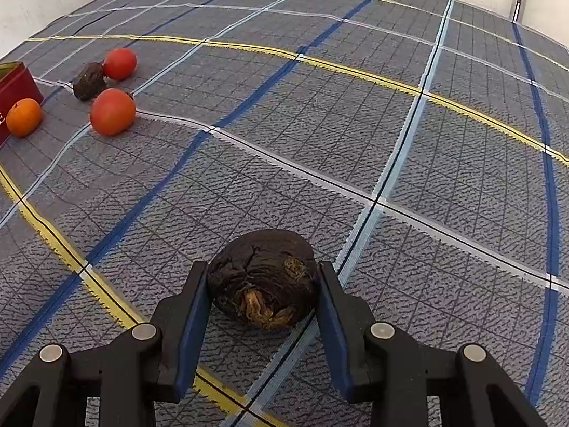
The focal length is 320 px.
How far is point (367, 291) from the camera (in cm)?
12.0
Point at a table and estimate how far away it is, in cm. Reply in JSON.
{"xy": [367, 128], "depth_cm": 18.3}
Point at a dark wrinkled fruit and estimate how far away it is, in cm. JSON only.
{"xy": [262, 285], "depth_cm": 9.7}
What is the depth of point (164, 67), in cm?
26.5
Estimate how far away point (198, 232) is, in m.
0.147
